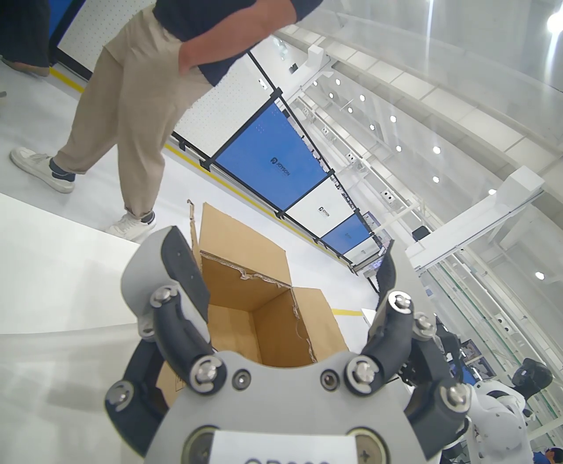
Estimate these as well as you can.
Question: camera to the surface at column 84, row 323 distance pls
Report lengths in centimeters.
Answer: approximately 30.7 cm

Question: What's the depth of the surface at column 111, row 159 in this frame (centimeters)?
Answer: approximately 135.0 cm

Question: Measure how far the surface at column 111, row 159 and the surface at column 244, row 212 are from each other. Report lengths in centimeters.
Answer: approximately 142.9 cm

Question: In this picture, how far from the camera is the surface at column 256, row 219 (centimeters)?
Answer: approximately 279.7 cm

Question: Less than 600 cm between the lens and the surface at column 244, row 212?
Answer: yes

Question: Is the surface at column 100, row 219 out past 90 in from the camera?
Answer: no

